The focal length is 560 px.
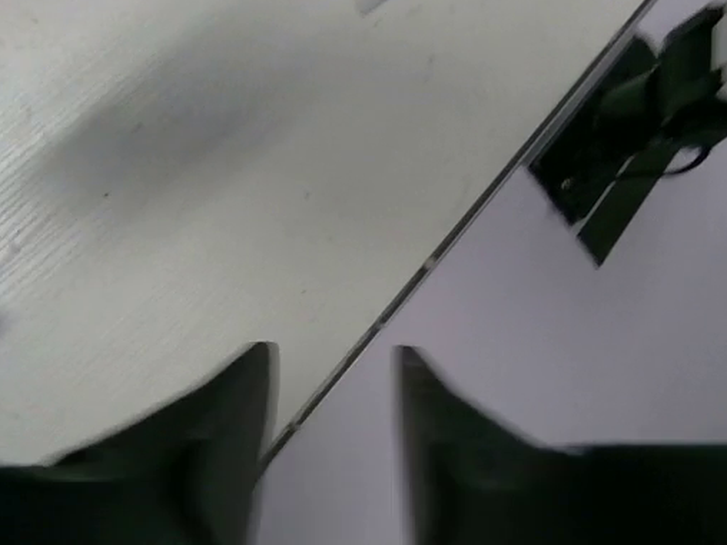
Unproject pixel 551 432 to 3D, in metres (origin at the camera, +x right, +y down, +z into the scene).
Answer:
(0.164, 0.140, 0.485)

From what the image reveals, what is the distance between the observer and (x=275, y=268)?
392 mm

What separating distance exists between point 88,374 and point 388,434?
21.3 cm

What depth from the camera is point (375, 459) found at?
0.412 meters

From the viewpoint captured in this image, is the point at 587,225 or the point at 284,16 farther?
the point at 587,225

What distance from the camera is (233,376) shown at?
115mm

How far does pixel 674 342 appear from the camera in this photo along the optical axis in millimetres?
560

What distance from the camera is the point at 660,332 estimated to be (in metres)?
0.552

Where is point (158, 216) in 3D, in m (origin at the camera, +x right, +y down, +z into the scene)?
(-0.133, -0.036, 0.362)

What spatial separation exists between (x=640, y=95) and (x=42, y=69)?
17.45 inches

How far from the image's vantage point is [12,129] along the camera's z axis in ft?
1.082

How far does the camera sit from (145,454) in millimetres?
75

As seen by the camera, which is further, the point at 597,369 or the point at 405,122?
the point at 597,369

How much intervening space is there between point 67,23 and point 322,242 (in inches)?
8.34

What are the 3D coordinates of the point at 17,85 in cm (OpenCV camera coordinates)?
(-20.7, -11.2, 33.3)

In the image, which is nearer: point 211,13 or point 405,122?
point 211,13

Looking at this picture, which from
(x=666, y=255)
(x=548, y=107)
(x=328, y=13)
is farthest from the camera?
(x=666, y=255)

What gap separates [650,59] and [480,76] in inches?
8.06

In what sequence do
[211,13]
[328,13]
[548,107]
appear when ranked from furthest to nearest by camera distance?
1. [548,107]
2. [328,13]
3. [211,13]

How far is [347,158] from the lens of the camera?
0.420 m

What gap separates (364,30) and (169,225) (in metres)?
0.210

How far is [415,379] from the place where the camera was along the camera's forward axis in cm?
11.5

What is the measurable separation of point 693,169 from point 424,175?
1.066ft
